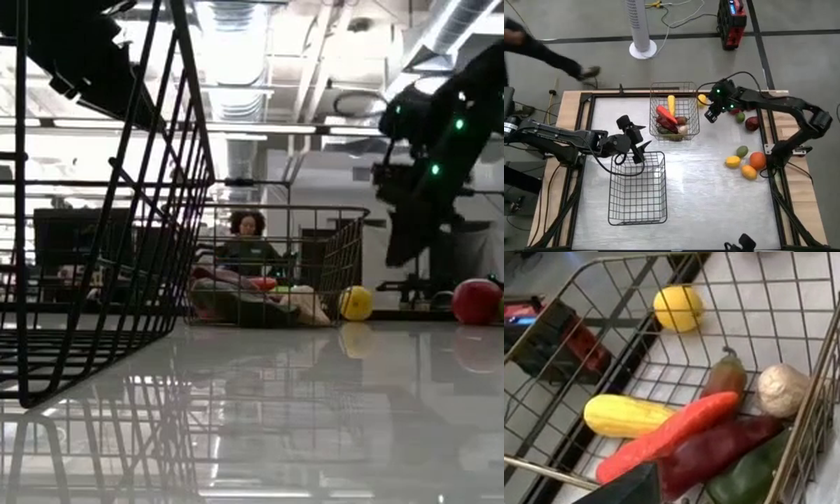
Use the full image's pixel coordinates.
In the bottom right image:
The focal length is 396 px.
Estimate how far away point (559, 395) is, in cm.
189.5
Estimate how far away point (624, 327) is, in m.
2.109
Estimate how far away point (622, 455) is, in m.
0.337
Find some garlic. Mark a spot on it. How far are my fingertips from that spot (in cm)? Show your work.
Where the fingertips would meet: pixel (760, 481), depth ≈ 11.0 cm
Garlic: pixel (781, 389), depth ≈ 32.5 cm
Forward = object depth − fingertip depth = 32.5 − 11.0 = 21.5 cm
Right of the fingertips ≈ 3.6 cm
Down from the fingertips ≈ -3.9 cm
Total distance = √(forward² + right² + down²) = √(21.5² + 3.6² + (-3.9)²) = 22.1 cm
